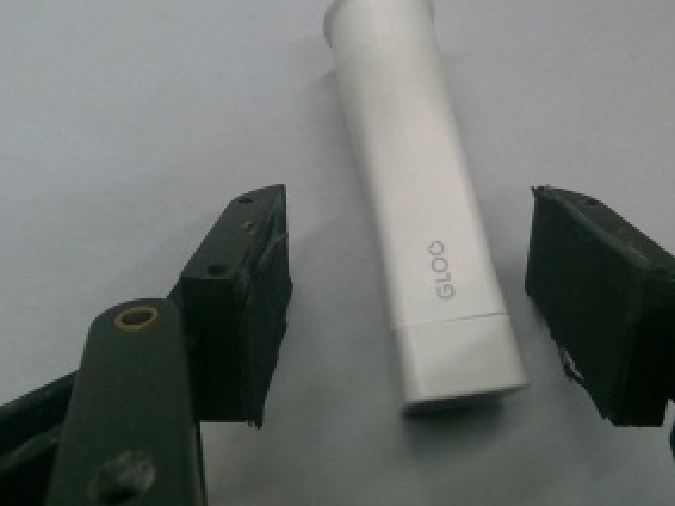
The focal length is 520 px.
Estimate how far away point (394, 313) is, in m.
0.086
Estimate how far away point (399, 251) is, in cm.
8.9
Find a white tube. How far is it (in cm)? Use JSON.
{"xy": [461, 366], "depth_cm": 8.0}
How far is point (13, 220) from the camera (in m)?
0.114
